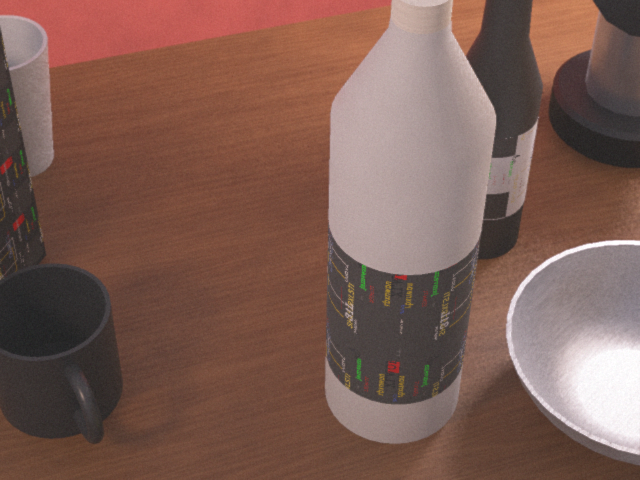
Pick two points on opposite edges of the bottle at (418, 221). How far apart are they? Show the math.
Actual size ≈ 8.5 cm
Edge pixels: (328, 219), (481, 223)
Size in pixels = √((481 − 328)² + (223 − 219)²) = 153 px
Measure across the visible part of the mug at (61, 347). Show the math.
Actual size ≈ 11.0 cm
Edge pixels: (61, 264), (61, 437)
Size in pixels = 437 − 264 = 173 px
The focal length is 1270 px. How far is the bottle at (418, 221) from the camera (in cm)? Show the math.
Depth = focal length × actual size / size in pixels = 1270 × 8.5 / 153 = 70.6 cm
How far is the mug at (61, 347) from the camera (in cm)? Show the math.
Depth = focal length × actual size / size in pixels = 1270 × 11.0 / 173 = 80.8 cm
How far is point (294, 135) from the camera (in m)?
1.024
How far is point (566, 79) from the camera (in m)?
1.023
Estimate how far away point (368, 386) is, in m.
0.774
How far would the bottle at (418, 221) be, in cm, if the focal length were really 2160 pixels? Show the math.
Depth = focal length × actual size / size in pixels = 2160 × 8.5 / 153 = 120.0 cm
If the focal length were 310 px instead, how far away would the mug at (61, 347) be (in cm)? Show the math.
Depth = focal length × actual size / size in pixels = 310 × 11.0 / 173 = 19.7 cm
